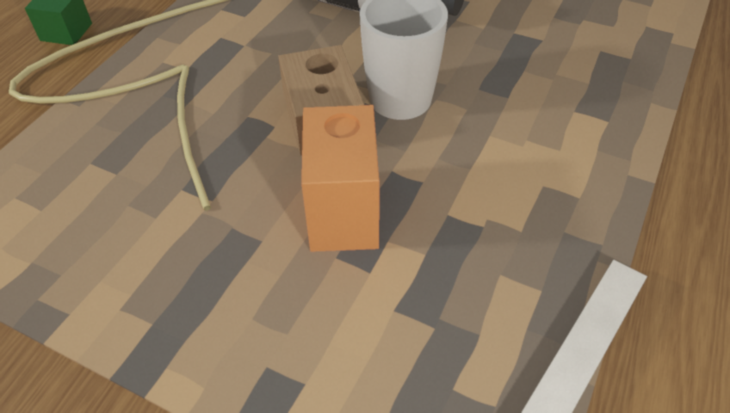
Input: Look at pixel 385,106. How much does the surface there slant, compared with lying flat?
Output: Approx. 83°
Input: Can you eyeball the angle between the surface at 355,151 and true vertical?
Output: Approx. 90°
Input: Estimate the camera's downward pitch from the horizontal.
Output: Approx. 50°
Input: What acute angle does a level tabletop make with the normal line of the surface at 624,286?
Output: Approx. 90°
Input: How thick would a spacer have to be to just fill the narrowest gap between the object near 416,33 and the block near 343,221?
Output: Approx. 5.3 centimeters
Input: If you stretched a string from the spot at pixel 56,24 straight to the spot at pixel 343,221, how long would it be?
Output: Approx. 32.9 centimeters
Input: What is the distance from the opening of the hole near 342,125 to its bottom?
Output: Approx. 0.3 centimeters
